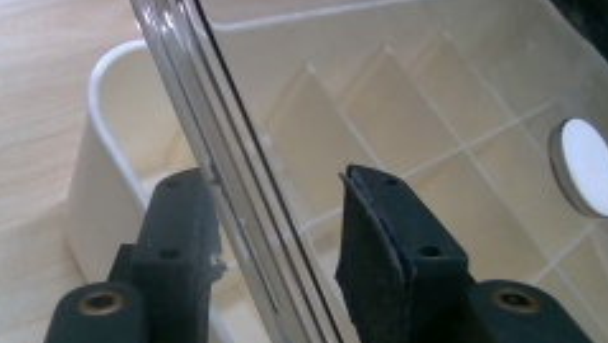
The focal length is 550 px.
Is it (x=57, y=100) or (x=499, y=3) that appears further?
(x=499, y=3)

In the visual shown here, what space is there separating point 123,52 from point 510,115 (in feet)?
0.73

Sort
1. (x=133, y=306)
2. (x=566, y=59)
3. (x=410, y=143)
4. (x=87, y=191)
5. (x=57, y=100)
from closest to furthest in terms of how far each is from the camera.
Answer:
(x=133, y=306) → (x=87, y=191) → (x=57, y=100) → (x=410, y=143) → (x=566, y=59)

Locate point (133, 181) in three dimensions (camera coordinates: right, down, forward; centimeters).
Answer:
(-4.3, 0.3, 13.3)

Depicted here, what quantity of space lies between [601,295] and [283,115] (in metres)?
0.17

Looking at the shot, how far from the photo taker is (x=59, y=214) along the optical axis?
199 mm

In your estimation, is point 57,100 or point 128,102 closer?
point 128,102

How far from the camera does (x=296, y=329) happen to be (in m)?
0.09

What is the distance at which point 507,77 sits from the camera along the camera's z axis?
12.53 inches

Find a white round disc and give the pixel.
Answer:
(588, 171)

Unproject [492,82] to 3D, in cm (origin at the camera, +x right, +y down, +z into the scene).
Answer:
(9.9, -4.8, 31.4)

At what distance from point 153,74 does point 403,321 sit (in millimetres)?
125

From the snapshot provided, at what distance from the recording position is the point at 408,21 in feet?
0.91

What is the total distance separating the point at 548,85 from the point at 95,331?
0.31 m

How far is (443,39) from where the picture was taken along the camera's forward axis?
1.018 feet

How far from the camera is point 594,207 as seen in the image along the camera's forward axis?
0.29 m

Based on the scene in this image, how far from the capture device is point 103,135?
0.14 metres

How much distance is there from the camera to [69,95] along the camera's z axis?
0.23 metres
